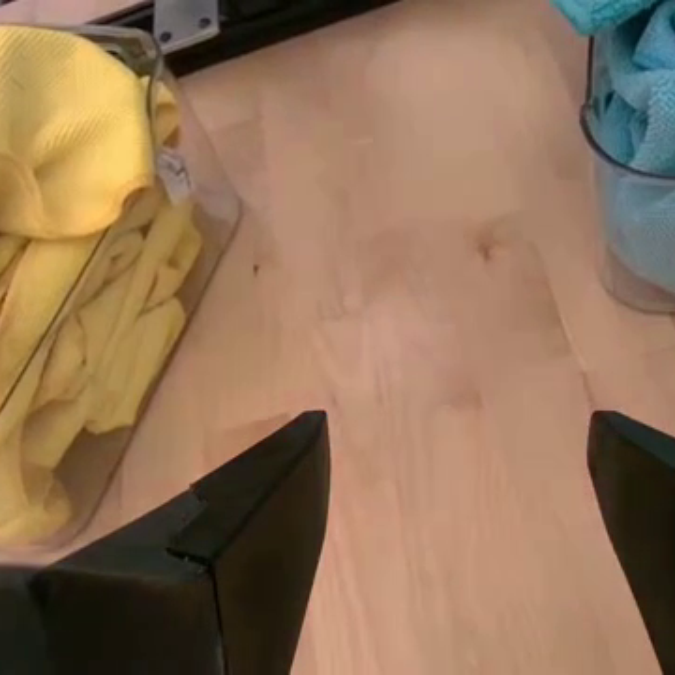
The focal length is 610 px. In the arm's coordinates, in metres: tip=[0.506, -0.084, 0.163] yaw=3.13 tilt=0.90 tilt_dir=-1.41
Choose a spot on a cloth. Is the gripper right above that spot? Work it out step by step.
Cloth: pixel (0, 240)
Spot straight below the gripper: (521, 585)
Offset right in the picture: about -0.194 m
Offset up in the picture: about 0.125 m
Picture right, in the arm's axes = (cos(yaw), sin(yaw)) = (cos(3.13), sin(3.13)) = (-1.000, 0.012)
Picture up, in the arm's axes = (-sin(yaw), cos(yaw)) = (-0.012, -1.000)
Move = offset right * picture right + offset up * picture up = -0.194 * (-1.000, 0.012) + 0.125 * (-0.012, -1.000) = (0.193, -0.127) m
Goal = tip + move = (0.506, -0.084) + (0.193, -0.127) = (0.699, -0.211) m
Length of the move = sqrt(0.193^2 + (-0.127)^2) = 0.231 m
Lined up (within 0.02 m)? 0.231 >= 0.02, so no
